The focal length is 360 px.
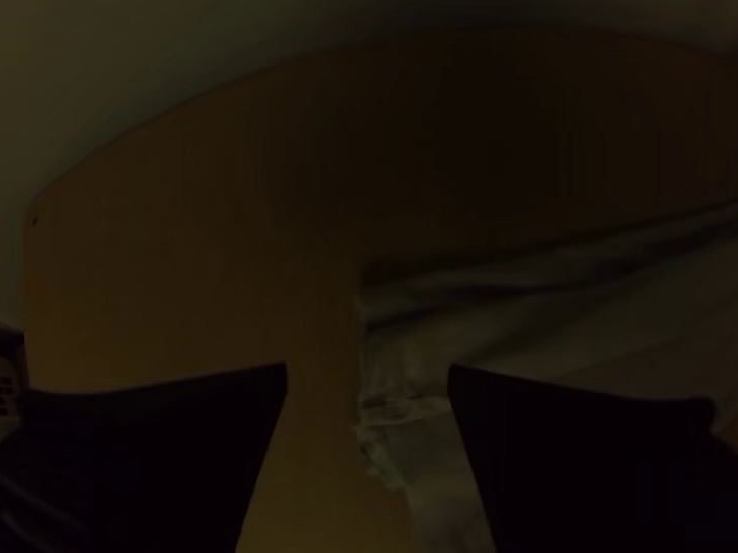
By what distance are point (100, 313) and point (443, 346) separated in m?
0.23

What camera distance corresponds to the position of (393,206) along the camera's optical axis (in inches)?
7.90

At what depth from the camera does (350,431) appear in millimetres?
173

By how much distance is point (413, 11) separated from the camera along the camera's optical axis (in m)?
0.24

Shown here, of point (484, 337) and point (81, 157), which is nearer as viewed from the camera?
point (484, 337)

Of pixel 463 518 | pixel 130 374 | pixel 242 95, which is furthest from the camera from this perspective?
pixel 242 95

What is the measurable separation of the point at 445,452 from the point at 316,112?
8.76 inches

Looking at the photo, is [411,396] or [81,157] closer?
[411,396]

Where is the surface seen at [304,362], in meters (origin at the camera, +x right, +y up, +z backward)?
(-0.034, -0.045, -0.183)

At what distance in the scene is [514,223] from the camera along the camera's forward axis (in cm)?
19.5

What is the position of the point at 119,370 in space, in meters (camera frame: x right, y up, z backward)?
(-0.164, -0.061, -0.185)

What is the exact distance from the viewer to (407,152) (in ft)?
0.68

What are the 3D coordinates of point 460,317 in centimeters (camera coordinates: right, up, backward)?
(4.8, -2.2, -18.3)

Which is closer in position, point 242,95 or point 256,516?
point 256,516

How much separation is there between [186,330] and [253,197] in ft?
0.30

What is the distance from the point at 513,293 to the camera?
185mm

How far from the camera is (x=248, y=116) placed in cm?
22.3

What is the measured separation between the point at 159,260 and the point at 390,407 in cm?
16.7

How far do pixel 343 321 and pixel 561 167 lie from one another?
17.1 cm

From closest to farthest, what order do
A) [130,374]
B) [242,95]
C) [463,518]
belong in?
1. [463,518]
2. [130,374]
3. [242,95]

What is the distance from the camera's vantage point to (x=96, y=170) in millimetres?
223

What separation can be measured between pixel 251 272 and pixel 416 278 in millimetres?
93

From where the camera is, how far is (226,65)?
9.21 inches
